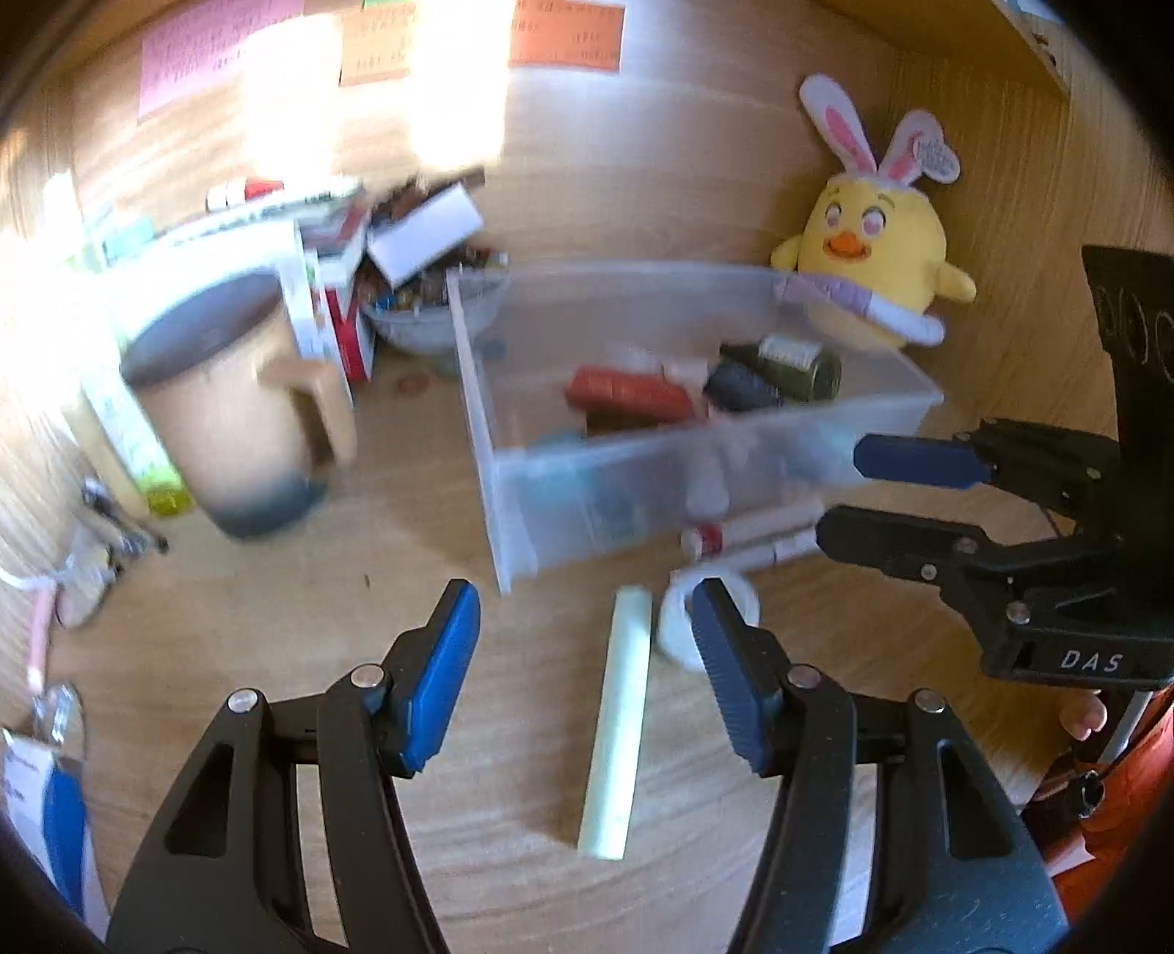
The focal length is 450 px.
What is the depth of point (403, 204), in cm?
21.6
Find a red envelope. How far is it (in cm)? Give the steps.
Location: (630, 392)
Edge pixels: (569, 386), (692, 403)
Size in the image = √((692 − 569)² + (403 − 386)²) = 124 px
Actual size ≈ 5.6 cm
Depth = focal length × actual size / size in the image = 450 × 5.6 / 124 = 20.3 cm
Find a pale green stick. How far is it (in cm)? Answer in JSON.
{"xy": [616, 726], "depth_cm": 14.0}
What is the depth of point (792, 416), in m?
0.166
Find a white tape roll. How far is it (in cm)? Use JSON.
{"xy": [678, 616], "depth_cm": 17.2}
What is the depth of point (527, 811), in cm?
12.5
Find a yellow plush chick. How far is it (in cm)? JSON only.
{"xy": [872, 249], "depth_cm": 28.7}
